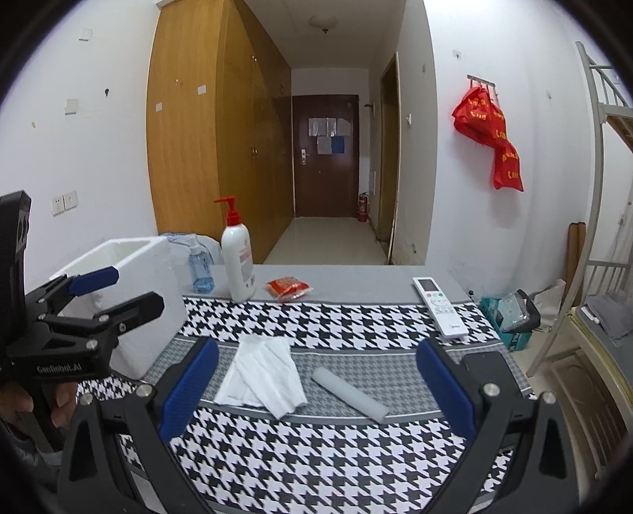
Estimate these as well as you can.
[INFO] the surface at (x=137, y=195) camera range: 49.1 inches
[INFO] real distance the cloth at (x=263, y=376) to the white foam bar at (x=350, y=394): 4.4 inches
[INFO] 3D distance between the surface at (x=273, y=440) and the surface at (x=322, y=69): 166.9 inches
[INFO] 3D distance between the surface at (x=326, y=118) and the surface at (x=434, y=435): 154.5 inches
[INFO] camera range to the white foam bar at (x=350, y=394): 10.1 inches
[INFO] the surface at (x=137, y=195) distance from the surface at (x=405, y=248): 78.4 inches
[INFO] the surface at (x=322, y=69) distance from viewpoint: 112.0 inches
[INFO] sensor-to-cloth at (x=263, y=376) distance: 11.1 inches
